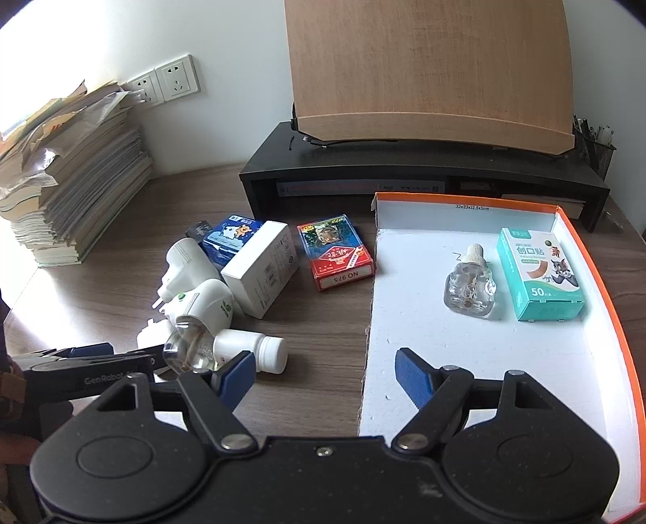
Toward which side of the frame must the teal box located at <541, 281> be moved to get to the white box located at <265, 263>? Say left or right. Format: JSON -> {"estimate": "left"}
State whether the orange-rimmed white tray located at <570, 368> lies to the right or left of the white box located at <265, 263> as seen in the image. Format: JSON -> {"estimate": "right"}
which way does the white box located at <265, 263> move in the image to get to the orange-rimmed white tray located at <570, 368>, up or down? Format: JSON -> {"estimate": "down"}
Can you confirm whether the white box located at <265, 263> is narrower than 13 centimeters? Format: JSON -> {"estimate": true}
